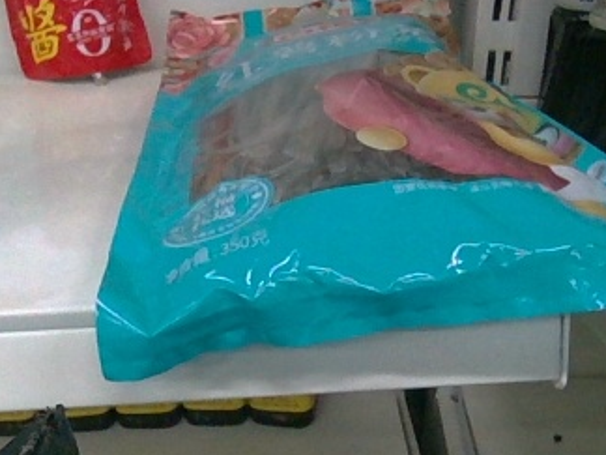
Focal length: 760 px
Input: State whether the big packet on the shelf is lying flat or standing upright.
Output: lying flat
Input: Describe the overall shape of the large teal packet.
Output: It is roughly rectangular and fairly flat.
Input: From where this photo was taken, how far away is the teal snack bag at <388, 182>? In centimetres, please.
Output: 26.4 cm
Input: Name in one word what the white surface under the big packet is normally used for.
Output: Storage
Input: Along the viewing direction, how far away is point <442, 124>? In centimetres, please.
Output: 31.0 cm
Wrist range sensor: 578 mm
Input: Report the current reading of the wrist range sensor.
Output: 578 mm
